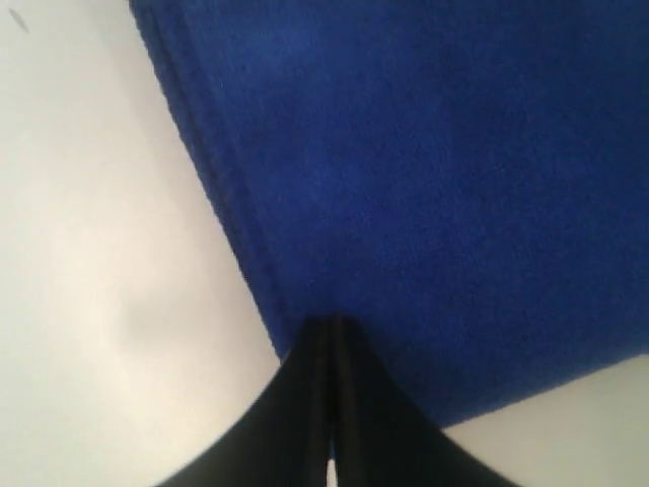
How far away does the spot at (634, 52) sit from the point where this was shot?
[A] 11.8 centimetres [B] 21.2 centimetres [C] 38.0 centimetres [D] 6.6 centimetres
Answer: A
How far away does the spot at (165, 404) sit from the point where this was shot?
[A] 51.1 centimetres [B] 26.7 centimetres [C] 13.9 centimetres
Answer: C
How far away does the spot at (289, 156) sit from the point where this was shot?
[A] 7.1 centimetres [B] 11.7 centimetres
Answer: B
